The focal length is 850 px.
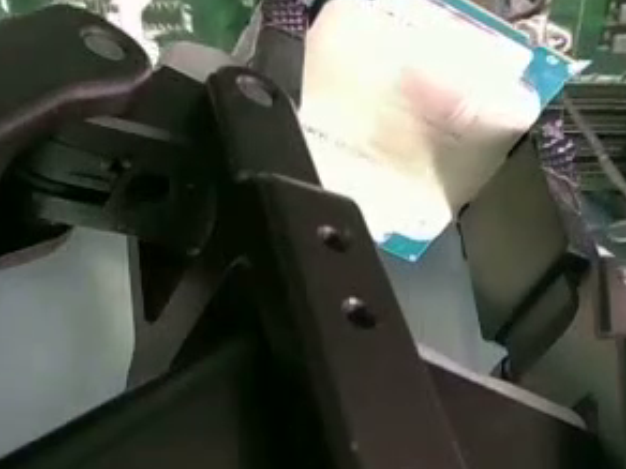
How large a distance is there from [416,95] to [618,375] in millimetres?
64

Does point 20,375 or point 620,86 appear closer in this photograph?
point 20,375

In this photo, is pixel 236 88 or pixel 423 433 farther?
pixel 236 88

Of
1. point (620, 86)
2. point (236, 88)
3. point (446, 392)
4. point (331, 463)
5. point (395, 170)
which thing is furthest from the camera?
point (620, 86)

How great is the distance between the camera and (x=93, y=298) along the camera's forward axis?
0.283 m

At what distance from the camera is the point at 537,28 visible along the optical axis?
26.9 centimetres

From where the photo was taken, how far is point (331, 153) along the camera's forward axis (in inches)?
5.96

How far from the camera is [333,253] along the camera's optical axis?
0.274 feet

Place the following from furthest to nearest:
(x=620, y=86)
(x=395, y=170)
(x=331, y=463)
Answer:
1. (x=620, y=86)
2. (x=395, y=170)
3. (x=331, y=463)

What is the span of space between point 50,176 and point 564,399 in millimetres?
67

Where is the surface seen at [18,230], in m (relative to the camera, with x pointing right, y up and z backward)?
(-0.034, 0.001, -0.100)

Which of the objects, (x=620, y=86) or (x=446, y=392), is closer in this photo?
(x=446, y=392)

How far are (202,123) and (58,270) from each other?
0.662 feet

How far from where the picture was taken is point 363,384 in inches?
2.78

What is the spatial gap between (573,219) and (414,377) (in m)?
0.066

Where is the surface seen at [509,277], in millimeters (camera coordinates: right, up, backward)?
(32, -7, -137)

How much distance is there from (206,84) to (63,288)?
0.629 ft

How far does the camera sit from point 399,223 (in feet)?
0.533

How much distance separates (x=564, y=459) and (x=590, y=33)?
0.717ft

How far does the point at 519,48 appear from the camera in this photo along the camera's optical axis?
0.456ft

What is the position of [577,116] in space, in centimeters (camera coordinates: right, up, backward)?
(9.3, 4.1, -29.2)

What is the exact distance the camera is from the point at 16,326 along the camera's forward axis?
0.274m

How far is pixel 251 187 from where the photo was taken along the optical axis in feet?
0.296
